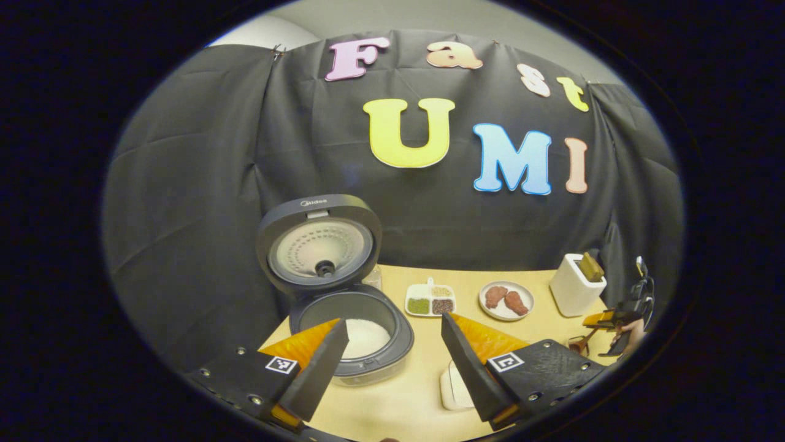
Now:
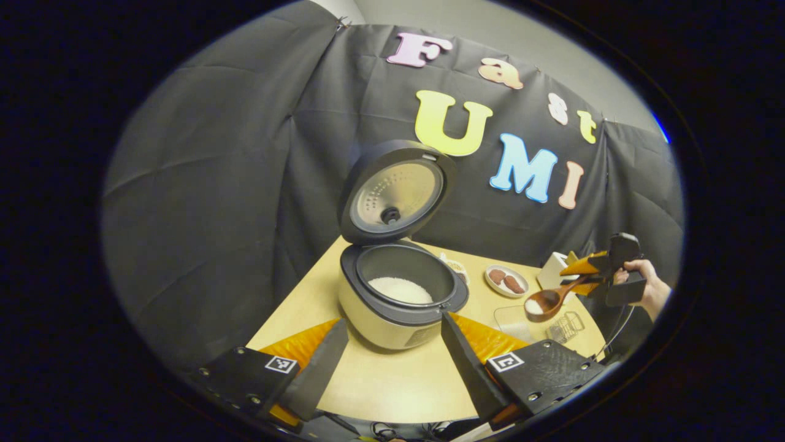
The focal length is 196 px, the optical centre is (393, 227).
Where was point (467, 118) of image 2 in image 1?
[426, 119]
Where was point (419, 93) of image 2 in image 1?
[366, 106]
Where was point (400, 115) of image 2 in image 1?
[352, 136]
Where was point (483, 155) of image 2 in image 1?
[459, 156]
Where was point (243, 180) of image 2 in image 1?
[226, 235]
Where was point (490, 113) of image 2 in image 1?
[452, 105]
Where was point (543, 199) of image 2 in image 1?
[545, 190]
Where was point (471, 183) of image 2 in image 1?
[453, 193]
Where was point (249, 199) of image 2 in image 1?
[237, 250]
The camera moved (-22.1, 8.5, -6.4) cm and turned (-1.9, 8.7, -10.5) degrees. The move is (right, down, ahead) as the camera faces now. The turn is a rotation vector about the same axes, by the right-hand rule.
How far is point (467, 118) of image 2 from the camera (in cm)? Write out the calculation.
In image 1: (426, 119)
Lens distortion: too large to triangulate
Depth ≈ 72.0 cm
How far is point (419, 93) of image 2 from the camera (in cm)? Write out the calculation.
In image 1: (366, 106)
Lens distortion: too large to triangulate
Depth ≈ 68.1 cm
